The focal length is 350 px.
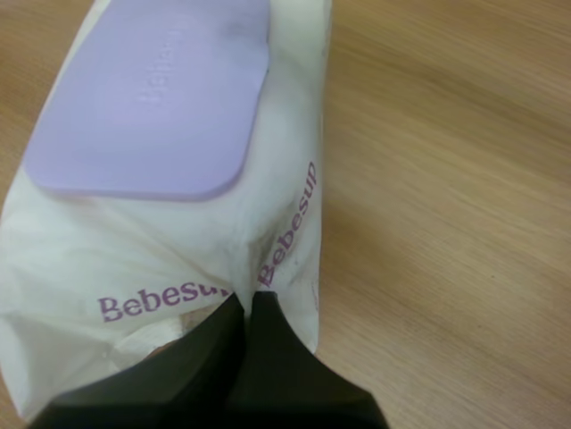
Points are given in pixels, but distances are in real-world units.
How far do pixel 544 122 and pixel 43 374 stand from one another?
11.90 inches

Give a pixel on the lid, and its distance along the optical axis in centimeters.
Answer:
(152, 98), 12.2 centimeters

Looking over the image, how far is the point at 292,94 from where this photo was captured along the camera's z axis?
143 mm

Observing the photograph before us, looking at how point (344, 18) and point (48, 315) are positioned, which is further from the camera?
point (344, 18)

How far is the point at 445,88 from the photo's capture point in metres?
0.237

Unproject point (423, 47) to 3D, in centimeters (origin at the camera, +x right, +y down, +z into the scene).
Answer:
(9.6, -12.1, 25.2)

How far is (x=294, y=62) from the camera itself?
0.491ft

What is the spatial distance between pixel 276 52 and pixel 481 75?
173mm

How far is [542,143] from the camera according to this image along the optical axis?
223 millimetres

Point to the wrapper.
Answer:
[268, 259]

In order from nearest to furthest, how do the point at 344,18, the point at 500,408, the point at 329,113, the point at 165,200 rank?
the point at 165,200
the point at 500,408
the point at 329,113
the point at 344,18

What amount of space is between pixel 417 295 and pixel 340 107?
12.5 centimetres

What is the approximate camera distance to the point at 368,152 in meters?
0.213

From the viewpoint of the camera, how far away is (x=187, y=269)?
113mm

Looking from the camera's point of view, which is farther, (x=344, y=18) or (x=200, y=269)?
(x=344, y=18)

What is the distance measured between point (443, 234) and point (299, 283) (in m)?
0.098

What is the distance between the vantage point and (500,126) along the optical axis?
0.743 feet

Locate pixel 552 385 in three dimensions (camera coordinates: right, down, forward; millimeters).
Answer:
(125, 83, 165)

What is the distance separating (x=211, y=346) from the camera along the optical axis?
0.081 m
